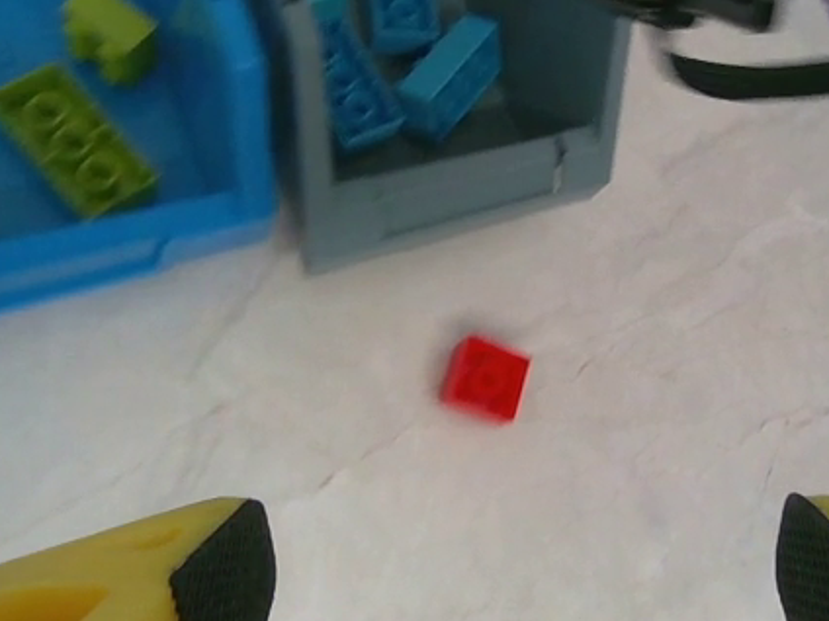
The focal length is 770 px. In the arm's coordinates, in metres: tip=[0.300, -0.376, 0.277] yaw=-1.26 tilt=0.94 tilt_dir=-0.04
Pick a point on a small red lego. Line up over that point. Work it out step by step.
Small red lego: pixel (483, 383)
Spot straight below the gripper: (250, 566)
Offset right in the image ≈ 0.089 m
Offset up in the image ≈ 0.077 m
Image right, in the arm's axes = (cos(yaw), sin(yaw)) = (cos(-1.26), sin(-1.26)) = (0.306, -0.952)
Image up, in the arm's axes = (-sin(yaw), cos(yaw)) = (0.952, 0.306)
Move = offset right · image right + offset up · image up = 0.089 · (0.306, -0.952) + 0.077 · (0.952, 0.306) = (0.101, -0.061) m
Target = tip + move = (0.300, -0.376) + (0.101, -0.061) = (0.401, -0.437) m
Distance to move = √(0.101² + (-0.061)²) = 0.118 m
Already lined up (within 0.02 m)? 0.118 ≥ 0.02, so no
